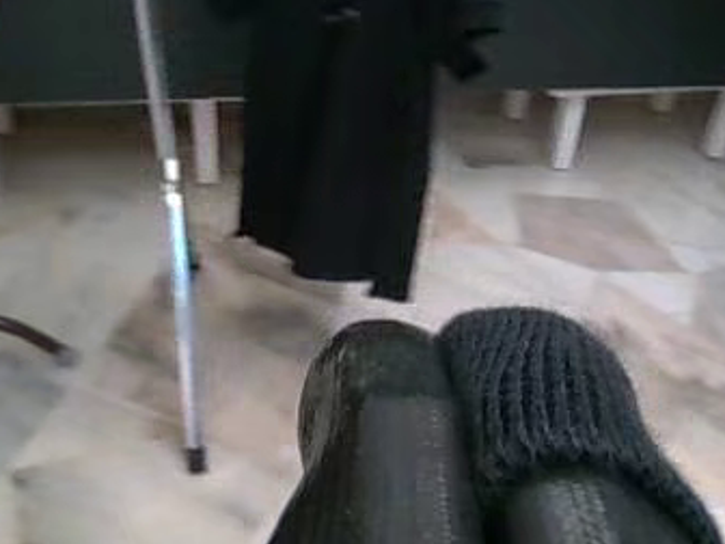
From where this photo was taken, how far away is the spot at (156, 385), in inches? approximately 48.2 inches
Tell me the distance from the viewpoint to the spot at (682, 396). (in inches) approximately 49.7 inches
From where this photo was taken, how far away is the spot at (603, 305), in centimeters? approximately 143.5 centimeters
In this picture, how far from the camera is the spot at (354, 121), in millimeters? approximately 1016 millimeters
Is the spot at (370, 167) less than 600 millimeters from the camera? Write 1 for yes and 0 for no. 0
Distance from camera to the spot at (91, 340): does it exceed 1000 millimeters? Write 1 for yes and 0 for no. 1
